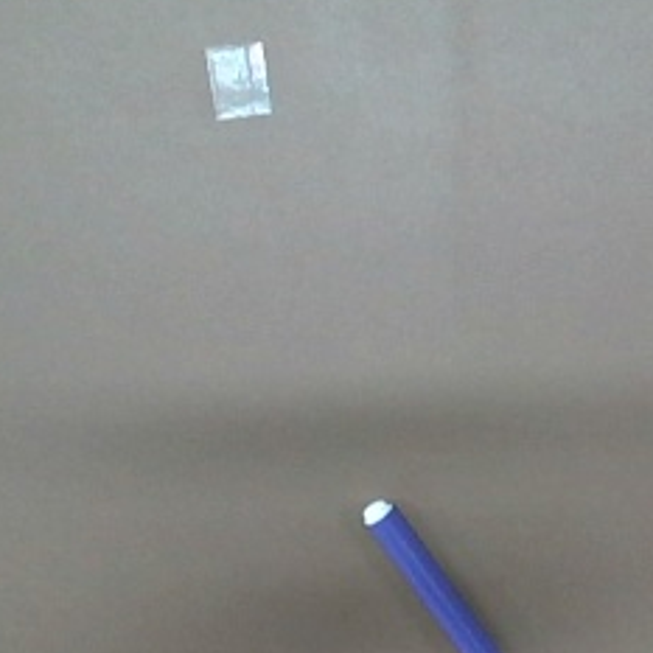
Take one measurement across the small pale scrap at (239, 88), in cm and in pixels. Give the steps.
Physical span ~ 3.1 cm
Edges: (234, 46), (243, 118)
Apparent span = sqrt((243 - 234)**2 + (118 - 46)**2) = 73 px
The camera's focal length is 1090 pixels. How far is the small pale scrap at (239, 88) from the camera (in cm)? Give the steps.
Depth = focal length * physical span / apparent span = 1090 * 3.1 / 73 = 46.3 cm
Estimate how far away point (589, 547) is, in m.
0.52
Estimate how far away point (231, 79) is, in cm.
46.9
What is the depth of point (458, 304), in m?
0.49
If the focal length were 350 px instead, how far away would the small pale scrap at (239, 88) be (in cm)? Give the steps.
Depth = focal length * physical span / apparent span = 350 * 3.1 / 73 = 14.9 cm
